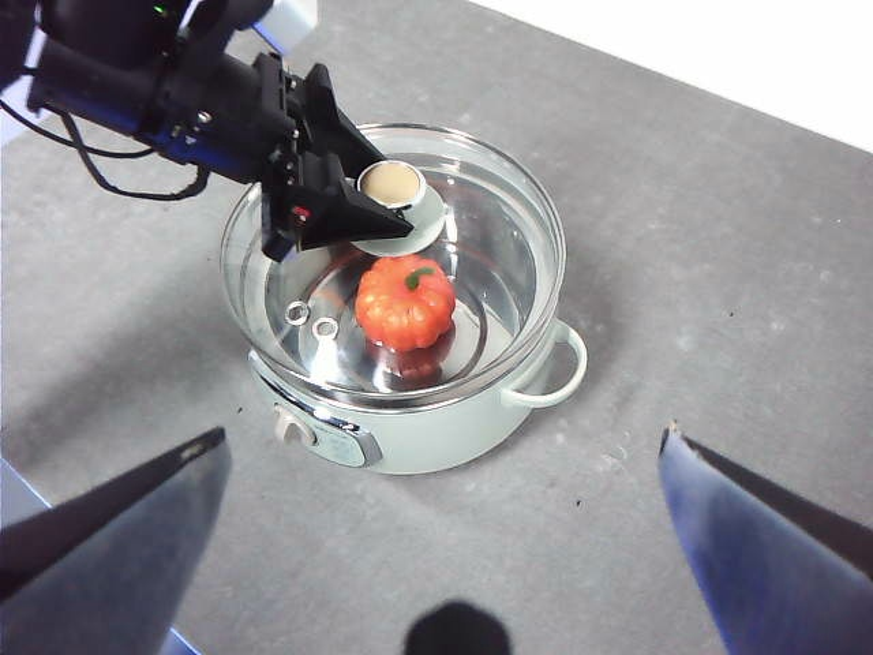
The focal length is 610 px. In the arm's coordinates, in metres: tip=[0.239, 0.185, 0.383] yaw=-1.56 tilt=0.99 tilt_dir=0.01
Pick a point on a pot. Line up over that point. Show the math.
Pot: pixel (409, 442)
Spot straight below the gripper: below the image
Error right in the image: about -0.022 m
Error up in the image: about 0.124 m
Image right, in the arm's axes = (cos(yaw), sin(yaw)) = (cos(-1.56), sin(-1.56)) = (0.011, -1.000)
Image up, in the arm's axes = (-sin(yaw), cos(yaw)) = (1.000, 0.011)
Move = error right * image right + error up * image up = -0.022 * (0.011, -1.000) + 0.124 * (1.000, 0.011) = (0.124, 0.023) m
Goal = tip + move = (0.239, 0.185) + (0.124, 0.023) = (0.363, 0.208) m
Distance to move = sqrt(0.124^2 + 0.023^2) = 0.126 m
Lined up before moving (within 0.02 m)? 0.126 >= 0.02, so no
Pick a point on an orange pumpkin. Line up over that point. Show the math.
Orange pumpkin: pixel (404, 307)
Spot straight below the gripper: below the image
Error right in the image: about -0.030 m
Error up in the image: about 0.227 m
Image right, in the arm's axes = (cos(yaw), sin(yaw)) = (cos(-1.56), sin(-1.56)) = (0.011, -1.000)
Image up, in the arm's axes = (-sin(yaw), cos(yaw)) = (1.000, 0.011)
Move = error right * image right + error up * image up = -0.030 * (0.011, -1.000) + 0.227 * (1.000, 0.011) = (0.227, 0.032) m
Goal = tip + move = (0.239, 0.185) + (0.227, 0.032) = (0.466, 0.217) m
Distance to move = sqrt(0.227^2 + 0.032^2) = 0.229 m
Lined up before moving (within 0.02 m)? 0.229 >= 0.02, so no
